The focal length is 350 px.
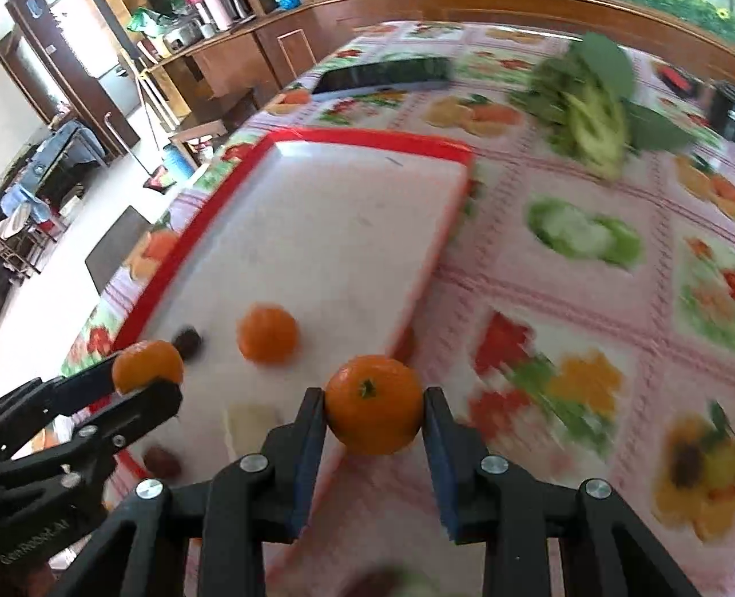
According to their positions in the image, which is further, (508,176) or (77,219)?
(77,219)

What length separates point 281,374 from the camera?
0.204m

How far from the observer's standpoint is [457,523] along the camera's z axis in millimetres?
61

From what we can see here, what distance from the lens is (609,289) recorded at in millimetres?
177

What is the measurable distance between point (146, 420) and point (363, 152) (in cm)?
25.2

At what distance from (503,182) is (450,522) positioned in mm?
236

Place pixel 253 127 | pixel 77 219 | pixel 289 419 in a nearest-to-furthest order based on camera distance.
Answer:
pixel 289 419, pixel 253 127, pixel 77 219

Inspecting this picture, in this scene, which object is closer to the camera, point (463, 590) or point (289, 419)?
point (463, 590)

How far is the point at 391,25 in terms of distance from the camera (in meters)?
0.471

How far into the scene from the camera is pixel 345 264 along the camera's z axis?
9.20 inches

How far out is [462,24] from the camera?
41.5cm

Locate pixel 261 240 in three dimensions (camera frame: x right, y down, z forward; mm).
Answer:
(-84, -46, 268)

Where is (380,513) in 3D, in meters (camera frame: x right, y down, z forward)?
(0.006, 0.108, 0.153)

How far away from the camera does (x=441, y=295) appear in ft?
0.677

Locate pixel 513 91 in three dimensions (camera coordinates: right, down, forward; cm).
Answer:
(15.2, -22.0, 30.1)

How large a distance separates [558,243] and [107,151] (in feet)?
13.520

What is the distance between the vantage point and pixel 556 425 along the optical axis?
152mm

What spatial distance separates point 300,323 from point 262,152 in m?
0.189

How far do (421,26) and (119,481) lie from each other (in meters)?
0.685

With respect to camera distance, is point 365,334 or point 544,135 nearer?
point 365,334

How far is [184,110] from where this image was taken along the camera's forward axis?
1.649 m

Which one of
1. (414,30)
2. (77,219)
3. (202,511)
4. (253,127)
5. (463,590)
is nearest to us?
(202,511)

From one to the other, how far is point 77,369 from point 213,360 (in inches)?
7.37
